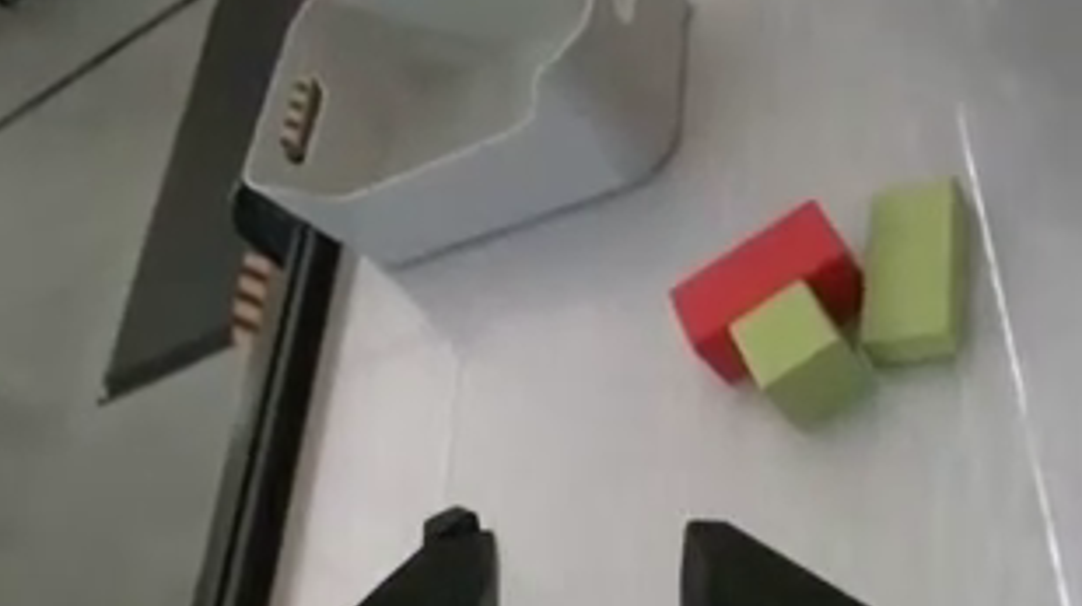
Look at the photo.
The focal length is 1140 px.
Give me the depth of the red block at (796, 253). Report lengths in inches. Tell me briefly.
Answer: Along the camera's viewing axis, the red block at (796, 253) is 15.0 inches out.
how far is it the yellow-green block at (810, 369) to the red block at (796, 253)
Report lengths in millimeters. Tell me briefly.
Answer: Straight-line distance, the yellow-green block at (810, 369) to the red block at (796, 253): 43 millimeters.
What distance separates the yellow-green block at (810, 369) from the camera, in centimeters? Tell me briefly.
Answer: In camera coordinates, the yellow-green block at (810, 369) has a depth of 36.3 centimeters.
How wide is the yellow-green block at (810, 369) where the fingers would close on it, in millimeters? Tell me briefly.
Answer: To fit around the yellow-green block at (810, 369), the fingers should spread 28 millimeters.
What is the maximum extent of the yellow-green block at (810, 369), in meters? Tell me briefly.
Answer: Physically, the yellow-green block at (810, 369) is about 0.044 meters in length.
